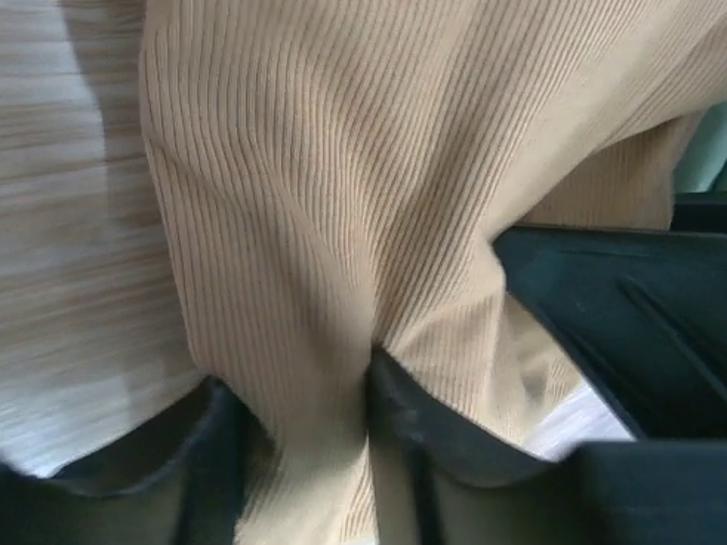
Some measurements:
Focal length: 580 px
[request] From the point at <424, 92>, how far is the point at <85, 58>, in centimeters? Tell me briefly.
[reply] Just about 6.7 cm.
[request] What distance is the point at <85, 58> from the camera at, in centimeters? Tell me briefly.
[reply] Roughly 9.3 cm.
[request] What's the depth to the point at <259, 251>, in centimeters? Tell me briefly.
[reply] The point at <259, 251> sits about 11.6 cm away.
